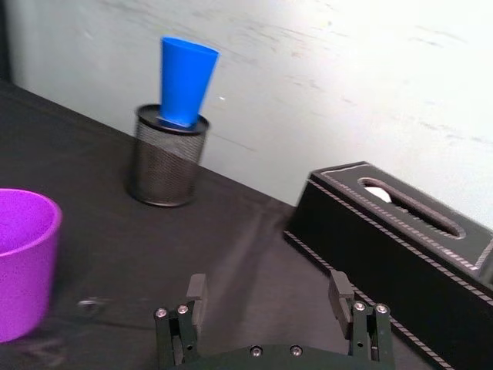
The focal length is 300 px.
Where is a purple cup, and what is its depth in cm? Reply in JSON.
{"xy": [23, 258], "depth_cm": 15.3}
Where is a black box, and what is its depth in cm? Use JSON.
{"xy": [393, 231], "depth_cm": 27.0}
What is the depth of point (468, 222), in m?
0.335
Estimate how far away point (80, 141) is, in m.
0.439
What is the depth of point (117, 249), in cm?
28.2
